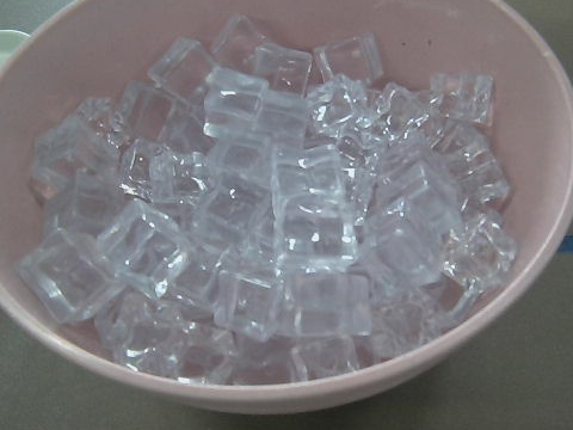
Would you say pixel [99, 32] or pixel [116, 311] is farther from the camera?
pixel [99, 32]
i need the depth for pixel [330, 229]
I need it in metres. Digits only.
0.194
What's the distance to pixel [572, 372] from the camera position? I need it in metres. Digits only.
0.220
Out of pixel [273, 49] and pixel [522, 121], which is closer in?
pixel [522, 121]
